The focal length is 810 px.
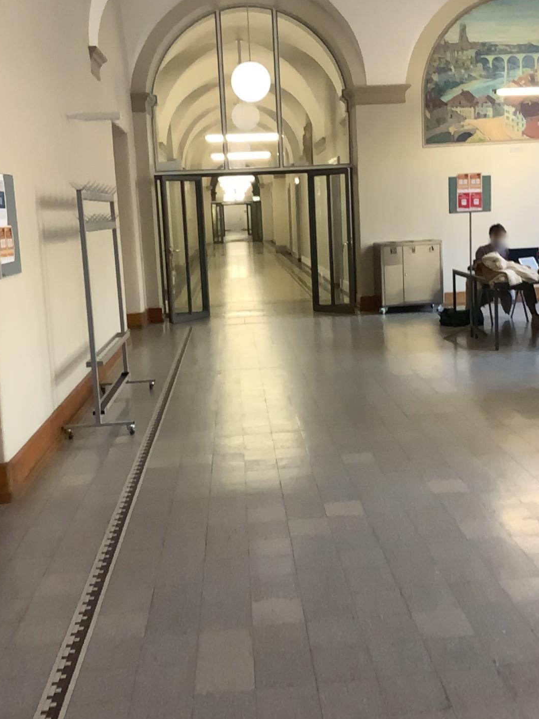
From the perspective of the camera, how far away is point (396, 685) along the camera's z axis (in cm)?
265

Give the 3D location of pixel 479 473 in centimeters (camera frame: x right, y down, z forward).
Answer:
(117, 63, 451)

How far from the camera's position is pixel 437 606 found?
3.11 metres

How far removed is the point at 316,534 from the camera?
3.85 meters

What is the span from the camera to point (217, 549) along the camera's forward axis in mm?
3746

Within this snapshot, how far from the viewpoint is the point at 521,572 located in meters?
3.34

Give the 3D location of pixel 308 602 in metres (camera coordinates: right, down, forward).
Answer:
(0.15, 0.94, 3.21)

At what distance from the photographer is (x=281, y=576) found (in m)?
3.45

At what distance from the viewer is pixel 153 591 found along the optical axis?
3390 mm

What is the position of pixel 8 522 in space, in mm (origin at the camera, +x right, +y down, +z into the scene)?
(-1314, 819, 4209)

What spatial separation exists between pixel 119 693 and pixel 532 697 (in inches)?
51.4

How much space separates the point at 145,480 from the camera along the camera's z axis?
4698 mm

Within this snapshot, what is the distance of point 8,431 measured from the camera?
191 inches
